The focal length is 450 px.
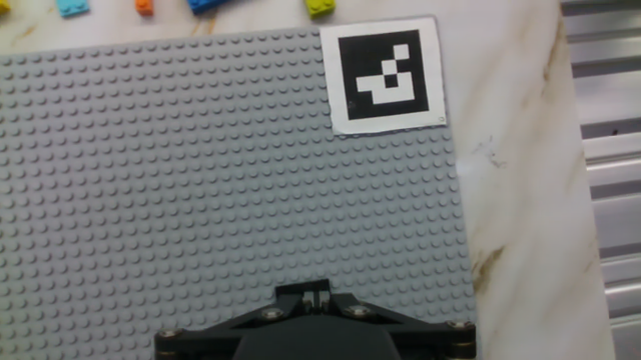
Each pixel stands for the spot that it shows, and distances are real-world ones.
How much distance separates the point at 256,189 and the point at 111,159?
0.084m

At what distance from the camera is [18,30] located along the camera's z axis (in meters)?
0.259

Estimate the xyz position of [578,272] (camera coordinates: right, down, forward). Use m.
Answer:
(0.161, 0.061, 0.288)

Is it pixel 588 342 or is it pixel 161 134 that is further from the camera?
pixel 588 342

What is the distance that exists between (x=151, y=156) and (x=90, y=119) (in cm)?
4.0

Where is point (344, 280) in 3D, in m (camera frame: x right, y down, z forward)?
(0.012, 0.063, 0.271)

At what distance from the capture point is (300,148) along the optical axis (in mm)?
271

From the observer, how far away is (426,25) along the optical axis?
0.279m

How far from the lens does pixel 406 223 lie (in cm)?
27.6

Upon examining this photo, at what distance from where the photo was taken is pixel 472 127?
0.928 ft

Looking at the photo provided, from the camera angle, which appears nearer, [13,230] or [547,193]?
[13,230]

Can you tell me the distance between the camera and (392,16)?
0.280 metres

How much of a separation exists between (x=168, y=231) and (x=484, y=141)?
199 millimetres

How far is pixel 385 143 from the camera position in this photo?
27.7 cm

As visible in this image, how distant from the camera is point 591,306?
28.8 cm

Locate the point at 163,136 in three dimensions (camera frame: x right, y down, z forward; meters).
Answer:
(-0.093, -0.023, 0.263)

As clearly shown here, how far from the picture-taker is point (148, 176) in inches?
10.31

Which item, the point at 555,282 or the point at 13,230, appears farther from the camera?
the point at 555,282

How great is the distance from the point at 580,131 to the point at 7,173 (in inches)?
13.59

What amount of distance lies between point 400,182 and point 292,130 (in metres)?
0.073

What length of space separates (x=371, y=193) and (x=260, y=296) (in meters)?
0.089
